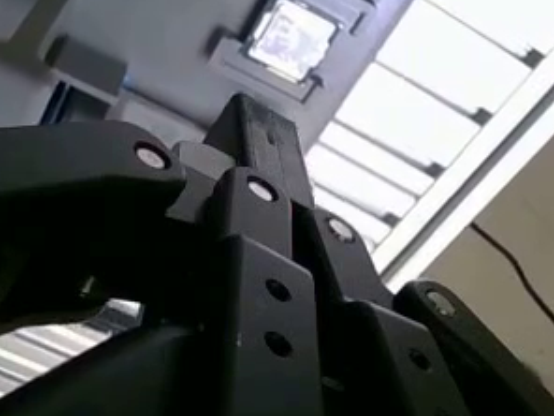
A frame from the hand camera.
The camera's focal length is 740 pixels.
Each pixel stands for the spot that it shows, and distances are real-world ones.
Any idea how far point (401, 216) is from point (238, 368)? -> Estimated: 37.0 cm.
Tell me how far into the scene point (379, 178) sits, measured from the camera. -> Somewhere near 42.1 cm.
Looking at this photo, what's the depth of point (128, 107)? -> It's about 35.4 cm away.
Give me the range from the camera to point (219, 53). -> Looks like 35.3 cm.
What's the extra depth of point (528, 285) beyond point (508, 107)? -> 114.7 cm farther.
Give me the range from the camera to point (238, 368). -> I'd say 7.6 cm.
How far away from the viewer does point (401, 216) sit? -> I'd estimate 43.8 cm.
